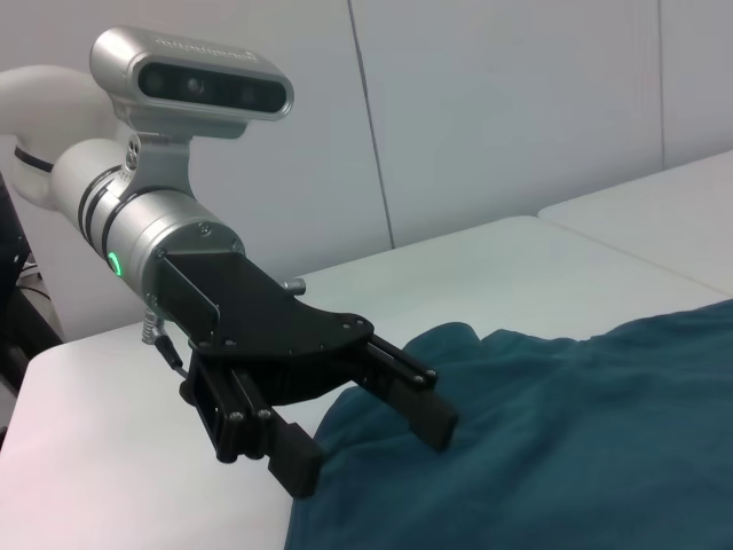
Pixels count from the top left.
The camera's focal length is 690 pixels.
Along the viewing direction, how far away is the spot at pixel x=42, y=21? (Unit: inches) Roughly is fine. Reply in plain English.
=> The spot at pixel x=42, y=21 appears at a camera distance of 28 inches.
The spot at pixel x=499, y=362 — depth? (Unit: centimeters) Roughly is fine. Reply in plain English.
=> Along the camera's viewing axis, the spot at pixel x=499, y=362 is 51 centimeters out.
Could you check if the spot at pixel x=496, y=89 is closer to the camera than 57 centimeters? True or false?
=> False.
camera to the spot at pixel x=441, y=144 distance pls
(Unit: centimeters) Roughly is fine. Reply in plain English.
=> The spot at pixel x=441, y=144 appears at a camera distance of 86 centimeters.
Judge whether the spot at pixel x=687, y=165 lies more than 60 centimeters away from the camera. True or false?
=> True.
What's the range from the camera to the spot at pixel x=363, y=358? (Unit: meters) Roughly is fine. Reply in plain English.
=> Seen from the camera, the spot at pixel x=363, y=358 lies at a depth of 0.32 meters.
